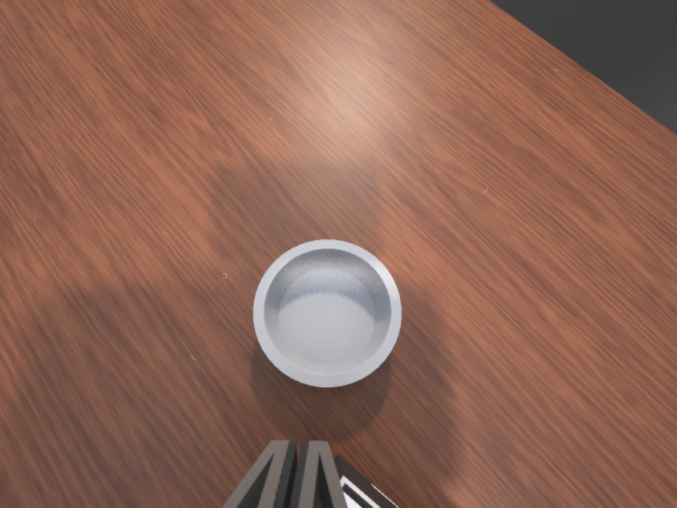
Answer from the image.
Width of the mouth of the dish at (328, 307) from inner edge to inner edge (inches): 1.8 inches
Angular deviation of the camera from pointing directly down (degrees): 21 deg
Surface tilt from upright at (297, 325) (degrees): 90 deg
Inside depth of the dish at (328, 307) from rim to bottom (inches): 0.5 inches
